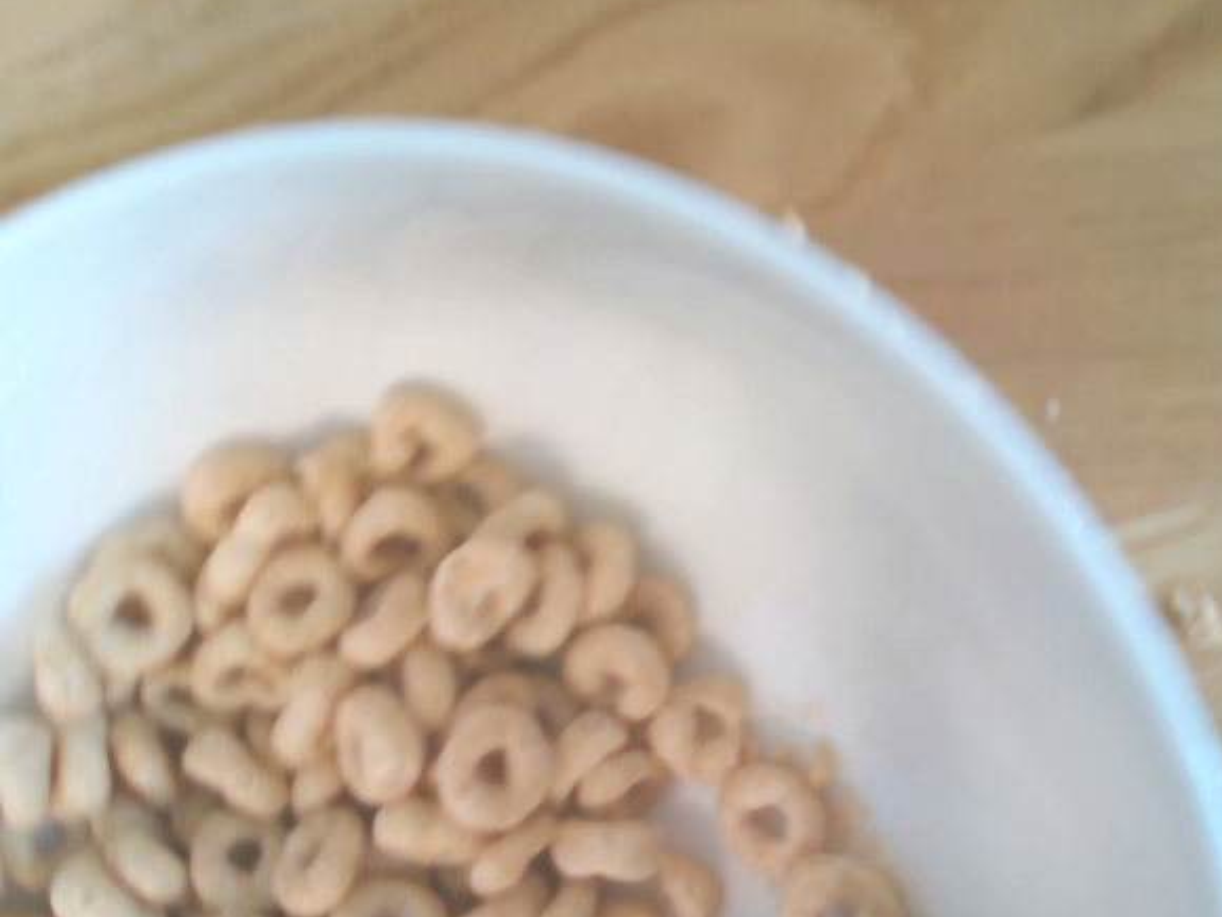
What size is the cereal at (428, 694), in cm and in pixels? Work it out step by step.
True size ≈ 1.0 cm
Endpoints: (428, 648), (428, 728)
Size in pixels = 728 - 648 = 80 px
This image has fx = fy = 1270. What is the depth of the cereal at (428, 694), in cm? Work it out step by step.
Distance from the camera = focal length × true size / size in pixels = 1270 × 1.0 / 80 = 15.9 cm
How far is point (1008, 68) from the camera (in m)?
0.167
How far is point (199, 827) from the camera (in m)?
0.173
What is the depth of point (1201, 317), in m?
0.160
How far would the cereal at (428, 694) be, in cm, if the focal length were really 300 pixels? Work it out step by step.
Distance from the camera = focal length × true size / size in pixels = 300 × 1.0 / 80 = 3.8 cm
